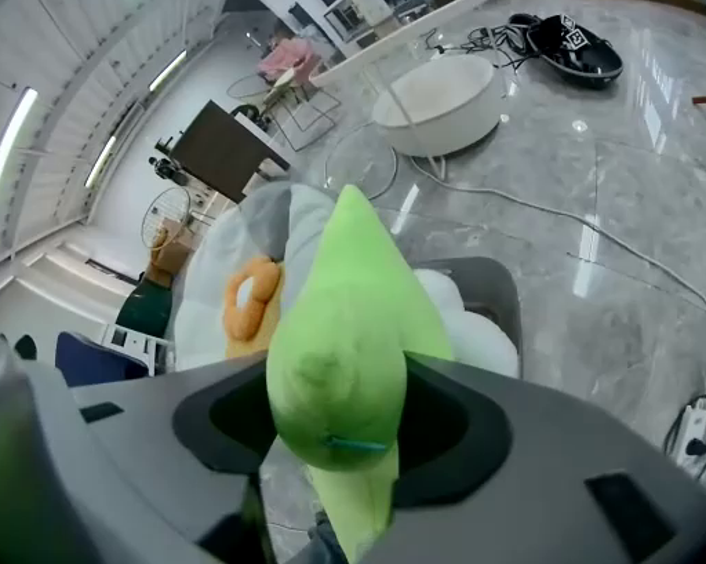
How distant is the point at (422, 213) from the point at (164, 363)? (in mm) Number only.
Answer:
2777
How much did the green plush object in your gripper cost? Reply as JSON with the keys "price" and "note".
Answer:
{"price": null, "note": "I can't tell the price from the photo."}
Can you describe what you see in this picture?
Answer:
A gripper is holding a soft, bright green plush object with a pointed top above other plush items, in a cluttered room with a shiny grey tiled floor.
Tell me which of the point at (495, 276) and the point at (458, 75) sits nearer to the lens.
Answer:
point at (495, 276)
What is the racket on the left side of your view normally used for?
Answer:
Hitting a ball or shuttlecock.
